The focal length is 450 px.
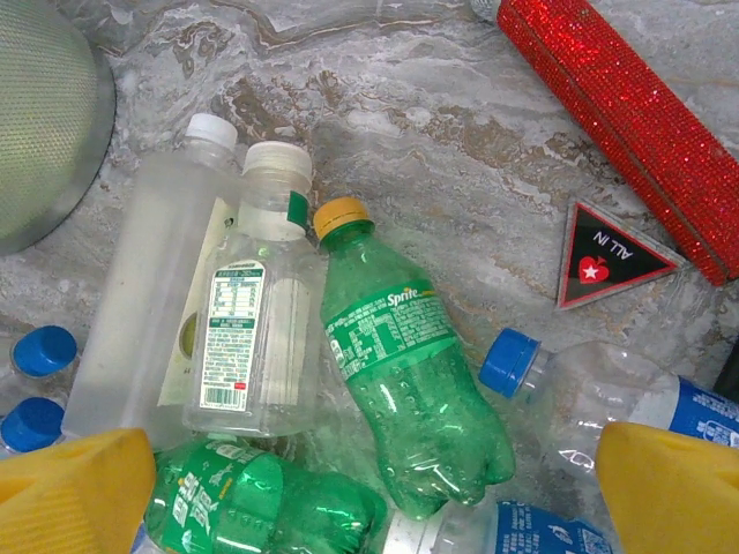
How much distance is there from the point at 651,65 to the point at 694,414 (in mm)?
195

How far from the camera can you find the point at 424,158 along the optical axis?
0.280 metres

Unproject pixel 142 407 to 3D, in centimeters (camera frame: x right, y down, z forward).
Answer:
(-12.2, 6.9, 23.8)

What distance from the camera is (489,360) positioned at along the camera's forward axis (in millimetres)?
204

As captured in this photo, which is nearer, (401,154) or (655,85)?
(655,85)

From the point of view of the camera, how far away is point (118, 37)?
0.380 meters

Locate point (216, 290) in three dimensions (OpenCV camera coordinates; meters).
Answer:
(-0.080, 0.007, 0.232)

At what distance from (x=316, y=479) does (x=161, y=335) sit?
113 mm

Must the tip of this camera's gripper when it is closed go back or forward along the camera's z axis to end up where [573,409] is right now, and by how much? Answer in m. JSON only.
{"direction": "forward", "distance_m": 0.090}

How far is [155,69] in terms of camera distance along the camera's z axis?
1.181 feet

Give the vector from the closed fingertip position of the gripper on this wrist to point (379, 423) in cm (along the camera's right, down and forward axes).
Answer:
(0.3, 3.0, 11.0)

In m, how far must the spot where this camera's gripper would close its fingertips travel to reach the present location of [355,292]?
0.122

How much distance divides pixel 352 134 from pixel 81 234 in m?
0.227

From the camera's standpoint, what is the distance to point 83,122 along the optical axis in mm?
334

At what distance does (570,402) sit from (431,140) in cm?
17.3

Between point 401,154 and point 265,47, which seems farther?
point 265,47

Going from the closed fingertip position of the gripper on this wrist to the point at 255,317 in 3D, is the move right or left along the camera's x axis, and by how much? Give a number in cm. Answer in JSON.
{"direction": "left", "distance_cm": 5.8}

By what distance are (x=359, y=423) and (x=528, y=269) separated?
129mm

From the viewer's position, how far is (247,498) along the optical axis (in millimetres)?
210

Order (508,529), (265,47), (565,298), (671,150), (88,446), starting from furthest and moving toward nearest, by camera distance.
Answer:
(265,47) → (565,298) → (671,150) → (508,529) → (88,446)

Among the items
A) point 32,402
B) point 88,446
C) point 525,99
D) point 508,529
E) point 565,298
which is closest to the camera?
point 88,446

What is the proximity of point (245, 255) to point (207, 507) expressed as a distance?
4.86 inches

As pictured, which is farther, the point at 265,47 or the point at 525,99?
the point at 265,47

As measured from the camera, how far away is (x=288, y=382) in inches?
8.91

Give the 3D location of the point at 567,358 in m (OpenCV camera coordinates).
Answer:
(0.084, 0.035, 0.193)

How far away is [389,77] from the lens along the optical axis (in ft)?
0.977

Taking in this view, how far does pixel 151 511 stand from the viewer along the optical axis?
0.220 metres
